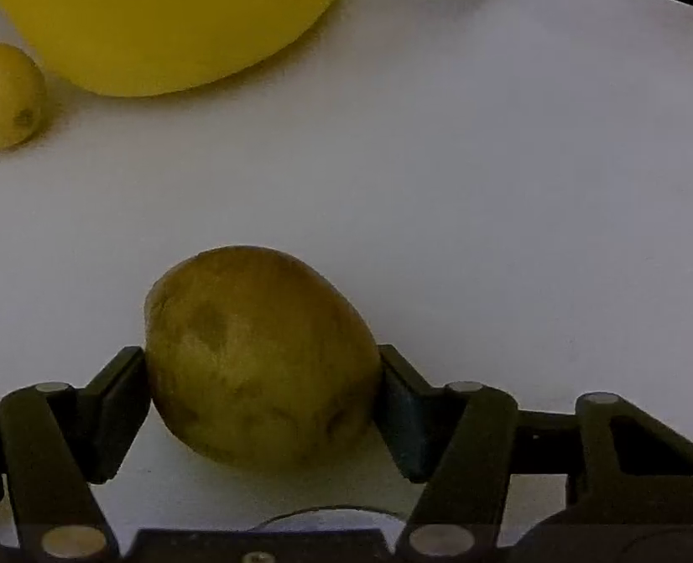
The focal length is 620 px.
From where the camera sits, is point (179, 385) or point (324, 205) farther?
point (324, 205)

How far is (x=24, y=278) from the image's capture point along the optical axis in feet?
0.736

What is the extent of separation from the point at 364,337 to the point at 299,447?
2.7cm

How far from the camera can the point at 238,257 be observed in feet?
0.438

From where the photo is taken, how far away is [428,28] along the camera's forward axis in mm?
274

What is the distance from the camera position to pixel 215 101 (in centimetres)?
27.2

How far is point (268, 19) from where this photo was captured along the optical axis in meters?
0.245

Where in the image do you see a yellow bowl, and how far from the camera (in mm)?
(167, 9), 218 mm

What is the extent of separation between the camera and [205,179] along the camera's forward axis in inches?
9.43

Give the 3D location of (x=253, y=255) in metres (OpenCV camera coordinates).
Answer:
(-0.020, -0.006, 0.134)

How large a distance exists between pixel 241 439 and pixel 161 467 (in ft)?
0.200

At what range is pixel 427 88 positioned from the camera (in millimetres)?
248

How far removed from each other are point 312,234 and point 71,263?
0.311ft

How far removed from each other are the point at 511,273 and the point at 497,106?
8.0 cm

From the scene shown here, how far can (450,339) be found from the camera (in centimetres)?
17.8

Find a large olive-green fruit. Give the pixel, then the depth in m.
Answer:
(260, 352), 0.118 m

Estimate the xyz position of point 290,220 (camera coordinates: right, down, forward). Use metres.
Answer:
(-0.019, -0.021, 0.218)

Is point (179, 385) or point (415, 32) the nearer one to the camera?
point (179, 385)

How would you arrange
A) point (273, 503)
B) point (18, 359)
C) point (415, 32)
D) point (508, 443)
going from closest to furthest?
point (508, 443) < point (273, 503) < point (18, 359) < point (415, 32)
